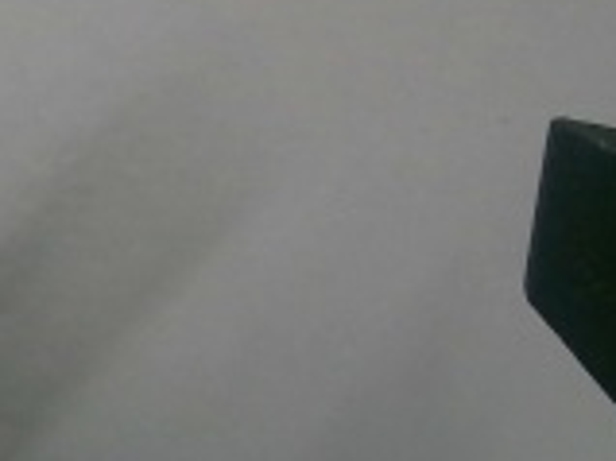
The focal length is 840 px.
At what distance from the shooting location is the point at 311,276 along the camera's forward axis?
159 mm

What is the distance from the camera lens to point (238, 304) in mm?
151

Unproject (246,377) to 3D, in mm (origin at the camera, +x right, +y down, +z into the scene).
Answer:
(-11, 25, 148)

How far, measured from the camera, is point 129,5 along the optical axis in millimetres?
157

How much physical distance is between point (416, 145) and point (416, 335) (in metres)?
0.039

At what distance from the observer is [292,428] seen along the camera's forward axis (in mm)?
149

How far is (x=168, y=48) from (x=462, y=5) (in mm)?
73

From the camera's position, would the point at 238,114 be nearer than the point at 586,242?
No

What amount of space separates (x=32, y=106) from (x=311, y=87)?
57 mm

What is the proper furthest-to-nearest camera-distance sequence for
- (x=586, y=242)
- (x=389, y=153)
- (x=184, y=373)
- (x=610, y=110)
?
1. (x=610, y=110)
2. (x=389, y=153)
3. (x=184, y=373)
4. (x=586, y=242)

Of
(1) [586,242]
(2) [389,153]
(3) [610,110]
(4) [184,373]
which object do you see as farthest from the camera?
(3) [610,110]

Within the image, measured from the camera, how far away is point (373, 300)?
0.536 feet

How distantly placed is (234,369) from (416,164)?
59mm

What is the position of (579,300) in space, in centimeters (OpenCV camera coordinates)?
(3.0, 0.8, 10.4)

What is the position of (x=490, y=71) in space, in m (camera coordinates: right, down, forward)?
(0.039, -0.035, 0.193)

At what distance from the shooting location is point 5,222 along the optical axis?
0.445 ft

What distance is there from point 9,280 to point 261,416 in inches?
1.91

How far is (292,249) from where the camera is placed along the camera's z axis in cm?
15.9

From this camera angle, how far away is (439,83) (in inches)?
7.30

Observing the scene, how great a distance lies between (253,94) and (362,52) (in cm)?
2.9

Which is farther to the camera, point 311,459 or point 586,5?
point 586,5

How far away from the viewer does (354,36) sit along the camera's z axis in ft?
0.588

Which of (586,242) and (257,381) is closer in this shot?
(586,242)
